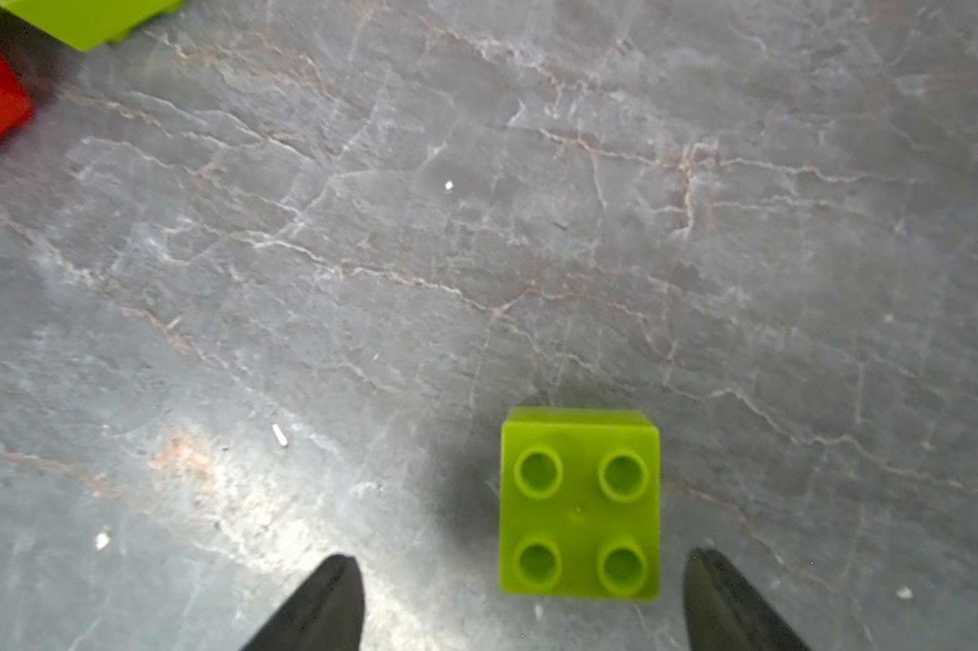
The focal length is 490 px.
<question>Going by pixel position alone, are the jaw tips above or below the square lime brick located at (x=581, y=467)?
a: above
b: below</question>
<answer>b: below</answer>
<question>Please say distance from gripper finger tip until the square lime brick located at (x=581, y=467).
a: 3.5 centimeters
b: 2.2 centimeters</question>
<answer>b: 2.2 centimeters</answer>
